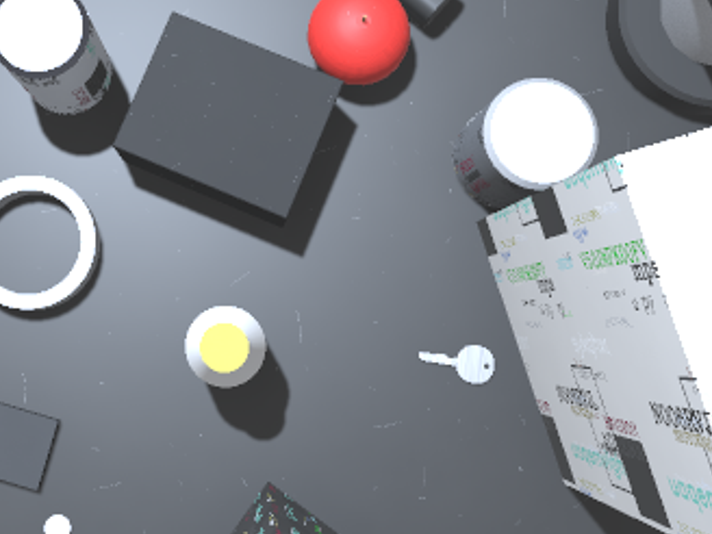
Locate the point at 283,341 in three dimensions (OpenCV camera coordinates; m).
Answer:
(-0.054, 0.054, 0.783)

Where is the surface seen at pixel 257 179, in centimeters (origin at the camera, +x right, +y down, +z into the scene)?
(-6.8, -6.0, 71.8)

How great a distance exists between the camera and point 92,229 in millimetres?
750

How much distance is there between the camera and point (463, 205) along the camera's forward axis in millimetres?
803

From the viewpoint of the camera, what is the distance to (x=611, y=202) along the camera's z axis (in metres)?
0.531

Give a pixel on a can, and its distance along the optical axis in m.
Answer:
[51, 46], 0.657 m

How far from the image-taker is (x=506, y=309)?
31.41 inches

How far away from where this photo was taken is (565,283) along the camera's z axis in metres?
0.642

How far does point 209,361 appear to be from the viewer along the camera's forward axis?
64.5 centimetres

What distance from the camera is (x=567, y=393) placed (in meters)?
0.714

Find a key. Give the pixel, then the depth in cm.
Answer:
[467,363], 79.3 cm

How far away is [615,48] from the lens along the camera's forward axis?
81.0 cm
